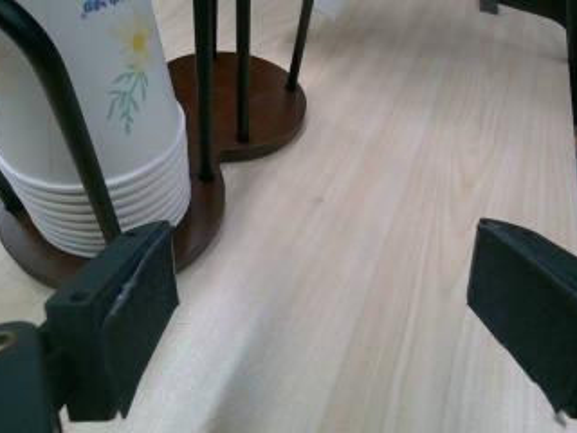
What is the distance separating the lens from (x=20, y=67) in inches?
4.19

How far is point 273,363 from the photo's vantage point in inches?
6.40

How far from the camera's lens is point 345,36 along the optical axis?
35.0cm

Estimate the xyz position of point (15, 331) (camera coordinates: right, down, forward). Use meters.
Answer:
(-0.044, 0.019, 0.063)

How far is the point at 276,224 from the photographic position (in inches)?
8.23

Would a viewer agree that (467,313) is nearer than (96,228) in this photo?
No

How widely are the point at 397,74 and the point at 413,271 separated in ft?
0.619

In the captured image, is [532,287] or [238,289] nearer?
[532,287]

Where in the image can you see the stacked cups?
[87, 116]

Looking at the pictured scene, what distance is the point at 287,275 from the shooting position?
0.190 meters

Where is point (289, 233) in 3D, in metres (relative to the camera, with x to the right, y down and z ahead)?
(0.000, 0.009, 0.206)

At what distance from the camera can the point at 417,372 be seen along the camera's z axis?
16.8cm

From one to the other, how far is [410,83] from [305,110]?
0.110 m

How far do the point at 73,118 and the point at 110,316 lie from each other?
0.059 m

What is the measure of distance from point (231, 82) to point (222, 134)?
5.5cm

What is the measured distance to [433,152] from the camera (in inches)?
10.39

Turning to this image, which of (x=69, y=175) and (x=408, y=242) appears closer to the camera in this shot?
(x=69, y=175)

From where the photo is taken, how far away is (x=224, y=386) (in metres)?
0.154
